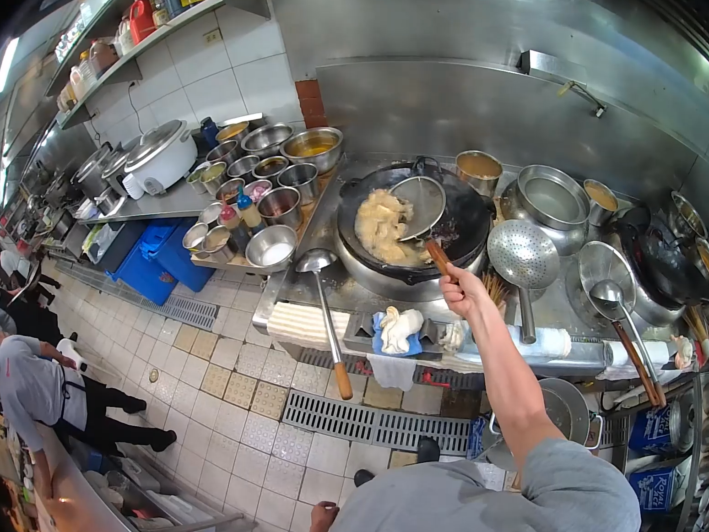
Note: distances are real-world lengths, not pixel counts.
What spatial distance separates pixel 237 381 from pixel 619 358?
182.4cm

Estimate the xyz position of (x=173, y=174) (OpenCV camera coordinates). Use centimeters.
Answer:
(-101.9, -52.1, 127.7)

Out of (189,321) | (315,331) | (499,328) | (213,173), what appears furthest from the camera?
(189,321)

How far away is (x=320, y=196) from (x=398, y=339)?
27.28 inches

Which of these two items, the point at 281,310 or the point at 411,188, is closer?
the point at 281,310

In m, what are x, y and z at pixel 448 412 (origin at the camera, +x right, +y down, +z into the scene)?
(0.472, 0.743, 1.235)

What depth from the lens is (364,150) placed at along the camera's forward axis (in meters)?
1.344

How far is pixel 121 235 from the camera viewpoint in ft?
4.980

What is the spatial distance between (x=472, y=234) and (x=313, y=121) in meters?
1.009

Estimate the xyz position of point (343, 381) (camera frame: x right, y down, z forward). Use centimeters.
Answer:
(-2.7, 26.5, 60.8)

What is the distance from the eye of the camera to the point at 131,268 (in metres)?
2.072

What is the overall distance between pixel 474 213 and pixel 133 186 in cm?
187.0

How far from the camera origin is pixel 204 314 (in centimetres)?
184.0

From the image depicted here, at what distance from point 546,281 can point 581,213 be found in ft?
1.222

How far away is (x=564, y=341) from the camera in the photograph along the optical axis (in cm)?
54.1

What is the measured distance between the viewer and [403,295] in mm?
853

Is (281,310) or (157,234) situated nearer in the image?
(281,310)

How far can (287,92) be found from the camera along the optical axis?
1183mm

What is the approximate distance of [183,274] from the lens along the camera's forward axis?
1.862 meters

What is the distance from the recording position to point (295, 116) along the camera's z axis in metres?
1.290

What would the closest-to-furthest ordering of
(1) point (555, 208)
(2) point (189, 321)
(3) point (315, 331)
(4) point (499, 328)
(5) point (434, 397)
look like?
(4) point (499, 328), (3) point (315, 331), (1) point (555, 208), (5) point (434, 397), (2) point (189, 321)

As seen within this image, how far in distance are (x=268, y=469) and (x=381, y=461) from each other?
604mm

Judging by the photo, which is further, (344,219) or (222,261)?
(222,261)
